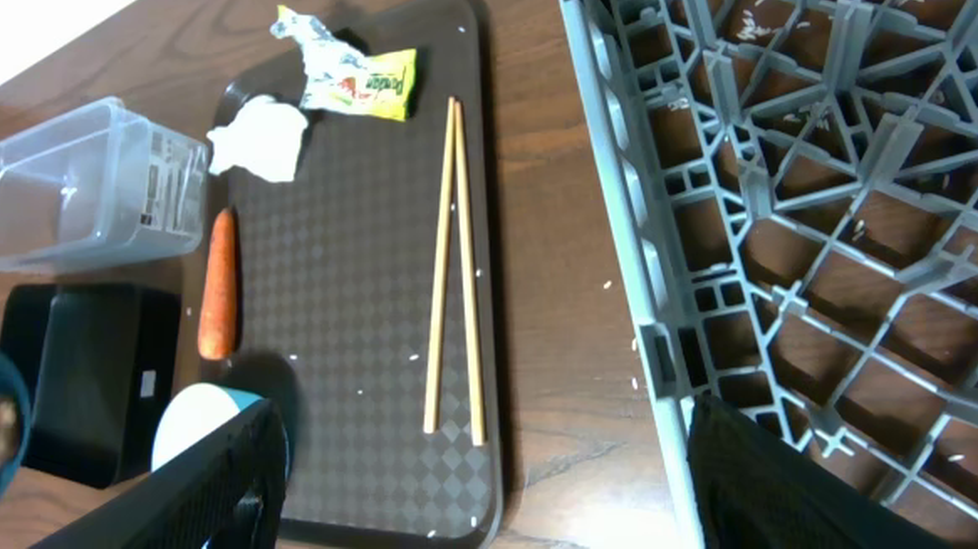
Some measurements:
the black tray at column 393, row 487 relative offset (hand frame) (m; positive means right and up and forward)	-0.07, -0.24, +0.20
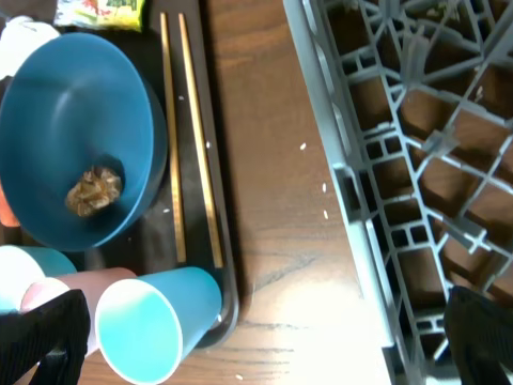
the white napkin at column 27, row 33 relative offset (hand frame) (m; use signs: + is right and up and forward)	-0.27, +0.07, +0.34
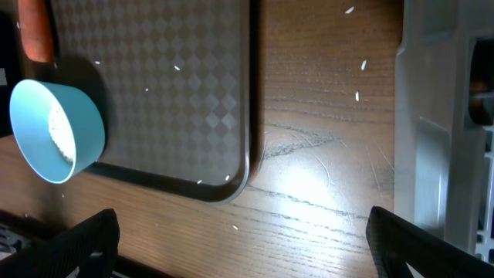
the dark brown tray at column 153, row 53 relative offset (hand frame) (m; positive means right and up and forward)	-0.09, +0.04, +0.19
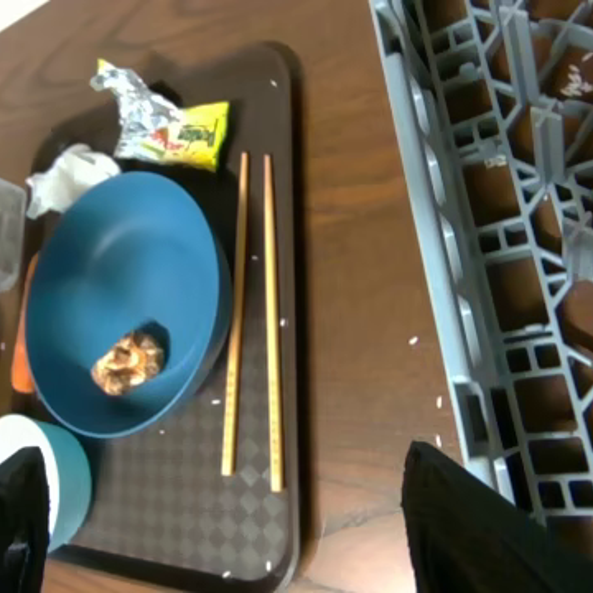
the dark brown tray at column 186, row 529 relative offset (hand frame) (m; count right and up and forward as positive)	-0.03, -0.24, +0.21
